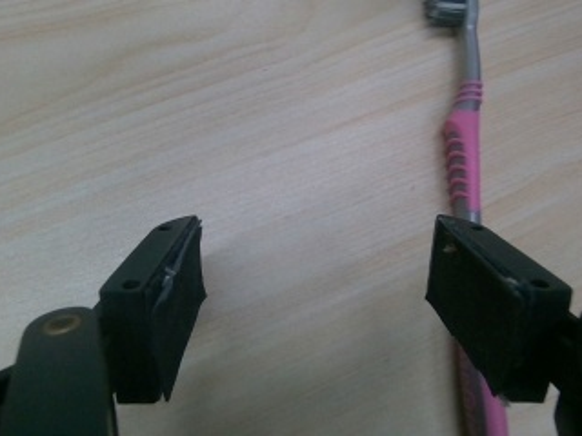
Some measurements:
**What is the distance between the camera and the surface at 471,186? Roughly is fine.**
Around 13 cm.

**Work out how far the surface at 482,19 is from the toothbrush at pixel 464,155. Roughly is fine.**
About 7 cm, straight-line.

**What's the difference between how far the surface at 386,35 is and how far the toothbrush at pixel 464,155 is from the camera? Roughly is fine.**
The surface at 386,35 sits 2 cm further back.

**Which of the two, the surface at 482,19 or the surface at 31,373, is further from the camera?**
I think the surface at 482,19.

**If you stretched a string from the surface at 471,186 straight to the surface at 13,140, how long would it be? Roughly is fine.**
Roughly 15 cm.

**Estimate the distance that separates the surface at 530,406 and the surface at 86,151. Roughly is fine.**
About 16 cm.

